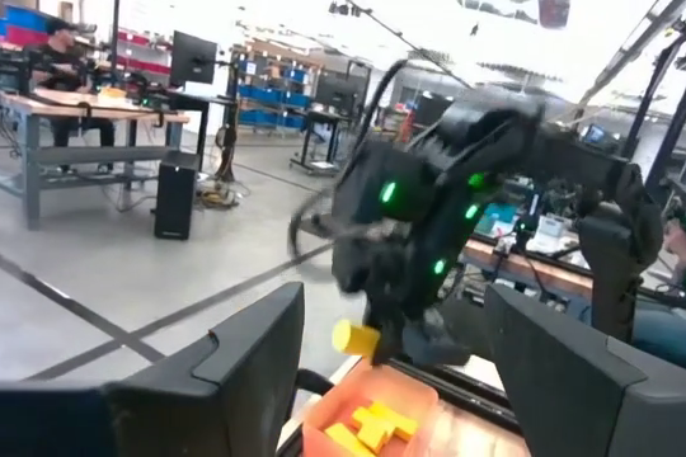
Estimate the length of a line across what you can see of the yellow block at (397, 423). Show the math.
Actual size ≈ 6.9 cm
Edges: (370, 410), (414, 432)
Size in the image = √((414 - 370)² + (432 - 410)²) = 49 px
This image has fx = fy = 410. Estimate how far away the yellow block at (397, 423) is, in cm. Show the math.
Depth = focal length · actual size / size in the image = 410 · 6.9 / 49 = 57.7 cm
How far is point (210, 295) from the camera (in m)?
2.465
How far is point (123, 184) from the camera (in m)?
3.649
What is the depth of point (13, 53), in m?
2.734
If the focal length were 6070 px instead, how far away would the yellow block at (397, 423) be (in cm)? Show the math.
Depth = focal length · actual size / size in the image = 6070 · 6.9 / 49 = 854.8 cm
